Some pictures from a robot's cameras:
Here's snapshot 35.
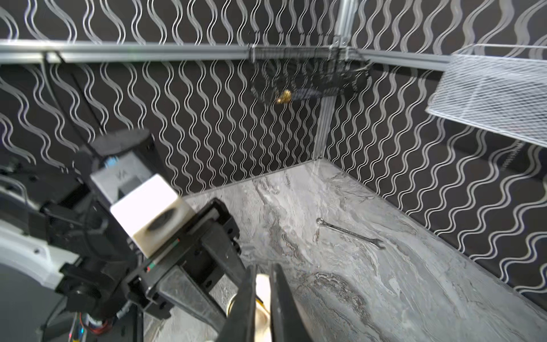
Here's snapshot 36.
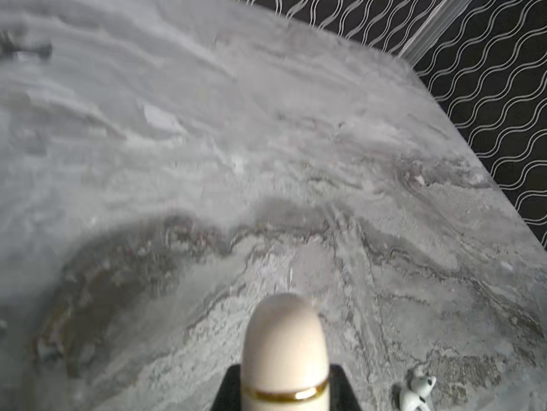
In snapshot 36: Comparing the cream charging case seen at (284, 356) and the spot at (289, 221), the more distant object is the spot at (289, 221).
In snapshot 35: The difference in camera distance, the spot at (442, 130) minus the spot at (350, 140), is -25.5 cm.
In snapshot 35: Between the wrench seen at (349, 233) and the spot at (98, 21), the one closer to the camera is the spot at (98, 21).
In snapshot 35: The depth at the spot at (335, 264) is 45.1 cm.
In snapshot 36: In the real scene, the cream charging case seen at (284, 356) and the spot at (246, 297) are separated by 14.6 cm, point to point.
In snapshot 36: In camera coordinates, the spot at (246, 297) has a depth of 21.0 cm.
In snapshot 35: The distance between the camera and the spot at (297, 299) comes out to 38.8 cm.
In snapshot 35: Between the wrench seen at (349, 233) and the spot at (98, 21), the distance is 73.7 cm.
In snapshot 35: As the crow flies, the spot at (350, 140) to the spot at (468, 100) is 41.4 cm.
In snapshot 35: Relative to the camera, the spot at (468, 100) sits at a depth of 35.0 cm.
